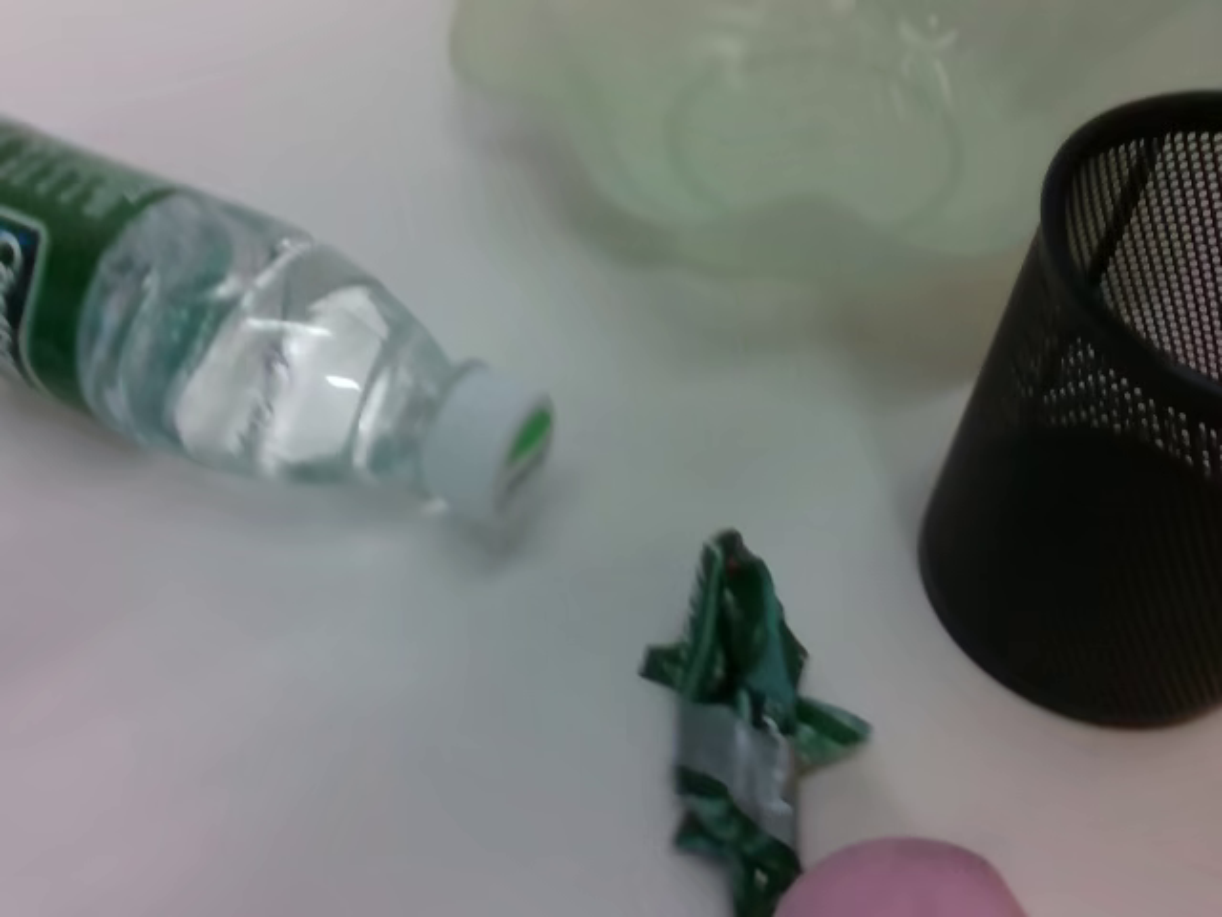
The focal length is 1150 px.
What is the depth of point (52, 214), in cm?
25.8
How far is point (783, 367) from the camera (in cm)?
31.4
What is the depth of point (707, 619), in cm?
24.0
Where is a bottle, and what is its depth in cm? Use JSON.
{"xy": [222, 339], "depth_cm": 24.8}
